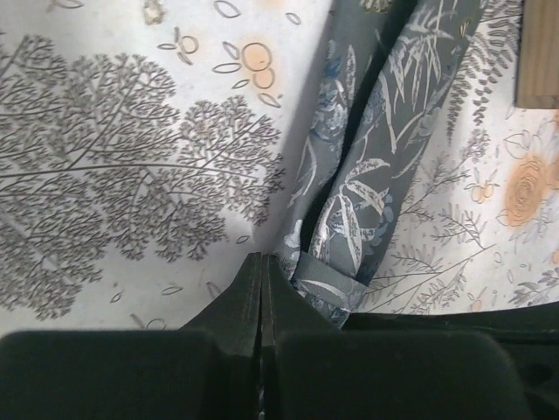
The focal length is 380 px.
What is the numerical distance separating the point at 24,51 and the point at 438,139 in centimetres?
17.3

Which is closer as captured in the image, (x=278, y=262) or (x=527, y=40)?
(x=278, y=262)

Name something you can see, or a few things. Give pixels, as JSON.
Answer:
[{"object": "tie", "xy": [369, 176]}]

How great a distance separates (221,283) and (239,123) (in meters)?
0.062

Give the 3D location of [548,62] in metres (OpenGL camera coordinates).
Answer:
(0.135, 0.074, -0.190)

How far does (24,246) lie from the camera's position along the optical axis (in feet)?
0.368

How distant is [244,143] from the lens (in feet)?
0.456

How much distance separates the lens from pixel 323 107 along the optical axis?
145 mm

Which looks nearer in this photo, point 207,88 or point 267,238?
point 207,88

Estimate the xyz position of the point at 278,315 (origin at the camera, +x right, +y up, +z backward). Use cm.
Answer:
(0.0, -2.4, -8.5)

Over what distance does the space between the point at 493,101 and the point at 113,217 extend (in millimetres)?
195

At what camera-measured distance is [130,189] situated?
0.123m

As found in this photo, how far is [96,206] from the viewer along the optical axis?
119 millimetres

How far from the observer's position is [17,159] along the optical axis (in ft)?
0.348

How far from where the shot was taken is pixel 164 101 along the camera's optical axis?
0.122m

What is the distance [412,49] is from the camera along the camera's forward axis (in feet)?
0.504

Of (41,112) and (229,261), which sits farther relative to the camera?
(229,261)
